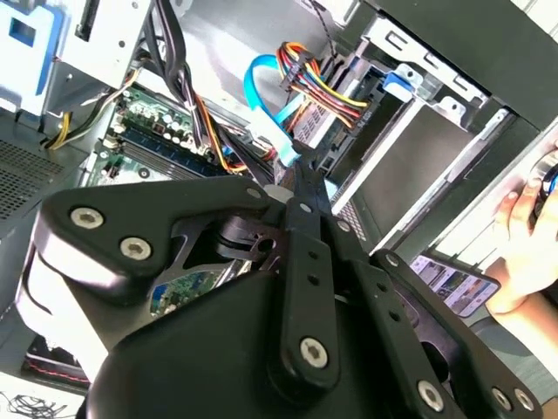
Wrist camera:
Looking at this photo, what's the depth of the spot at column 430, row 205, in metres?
Around 0.225 metres.

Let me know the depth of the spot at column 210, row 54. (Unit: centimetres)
Around 33.0 centimetres.

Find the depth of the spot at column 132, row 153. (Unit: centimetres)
Around 34.7 centimetres.

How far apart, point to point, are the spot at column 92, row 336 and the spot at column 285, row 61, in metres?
Around 0.180 metres.

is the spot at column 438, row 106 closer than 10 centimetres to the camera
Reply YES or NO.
NO.

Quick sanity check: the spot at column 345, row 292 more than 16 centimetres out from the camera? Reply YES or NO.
NO.

